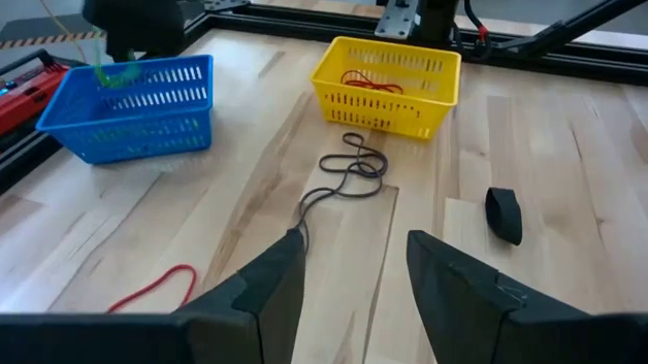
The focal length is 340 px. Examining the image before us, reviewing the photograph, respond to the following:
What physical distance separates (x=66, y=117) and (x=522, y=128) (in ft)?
1.604

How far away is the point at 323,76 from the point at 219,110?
0.133 m

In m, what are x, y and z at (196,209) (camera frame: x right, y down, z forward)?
(-0.115, 0.025, 0.302)

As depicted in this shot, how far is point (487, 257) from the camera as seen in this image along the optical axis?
0.269 m

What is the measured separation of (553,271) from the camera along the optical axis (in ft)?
0.849

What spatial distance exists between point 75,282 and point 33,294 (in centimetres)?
2.8

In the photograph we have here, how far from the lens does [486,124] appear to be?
0.389 meters

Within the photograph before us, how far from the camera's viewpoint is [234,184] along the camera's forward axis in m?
0.324

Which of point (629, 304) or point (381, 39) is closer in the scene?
point (629, 304)

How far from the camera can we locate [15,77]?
132.3cm

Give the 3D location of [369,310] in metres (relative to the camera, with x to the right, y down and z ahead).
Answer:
(0.033, 0.093, 0.239)

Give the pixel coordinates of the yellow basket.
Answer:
(391, 85)

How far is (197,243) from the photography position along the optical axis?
278 millimetres

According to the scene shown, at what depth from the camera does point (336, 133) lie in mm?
376

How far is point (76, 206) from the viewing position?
305mm

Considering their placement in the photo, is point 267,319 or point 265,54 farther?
point 265,54

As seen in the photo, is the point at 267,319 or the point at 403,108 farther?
the point at 403,108

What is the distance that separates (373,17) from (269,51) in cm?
19.4
